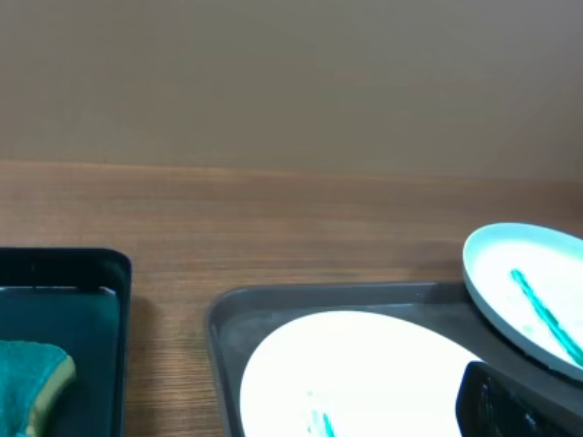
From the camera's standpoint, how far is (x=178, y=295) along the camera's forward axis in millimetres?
379

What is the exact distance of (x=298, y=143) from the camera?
2.098ft

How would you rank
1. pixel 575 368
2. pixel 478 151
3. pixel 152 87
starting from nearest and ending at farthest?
1. pixel 575 368
2. pixel 152 87
3. pixel 478 151

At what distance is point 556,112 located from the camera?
72.4 centimetres

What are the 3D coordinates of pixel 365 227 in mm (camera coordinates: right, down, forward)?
(80, 11, 541)

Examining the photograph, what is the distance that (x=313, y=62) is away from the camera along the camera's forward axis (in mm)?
588

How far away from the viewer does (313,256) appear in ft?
1.540

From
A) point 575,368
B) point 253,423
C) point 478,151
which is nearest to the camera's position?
point 253,423

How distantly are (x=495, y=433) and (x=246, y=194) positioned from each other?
0.489 m

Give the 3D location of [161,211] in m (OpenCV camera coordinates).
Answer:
(-0.141, -0.007, 0.494)

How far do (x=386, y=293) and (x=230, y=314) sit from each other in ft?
0.458

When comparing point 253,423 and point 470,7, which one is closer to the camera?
point 253,423

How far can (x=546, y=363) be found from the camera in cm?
37.7

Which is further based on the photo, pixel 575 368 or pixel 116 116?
pixel 116 116

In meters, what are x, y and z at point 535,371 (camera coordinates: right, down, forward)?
(0.183, 0.116, 0.381)

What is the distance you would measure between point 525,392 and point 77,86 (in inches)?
21.94

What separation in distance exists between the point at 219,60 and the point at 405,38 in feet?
0.767

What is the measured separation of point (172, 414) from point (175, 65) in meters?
0.405

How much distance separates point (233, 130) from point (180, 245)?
0.702 ft

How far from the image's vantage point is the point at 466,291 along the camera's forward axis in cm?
44.6

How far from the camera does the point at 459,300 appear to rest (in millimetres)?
442

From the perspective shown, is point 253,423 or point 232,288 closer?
point 253,423

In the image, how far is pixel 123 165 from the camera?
0.580 metres
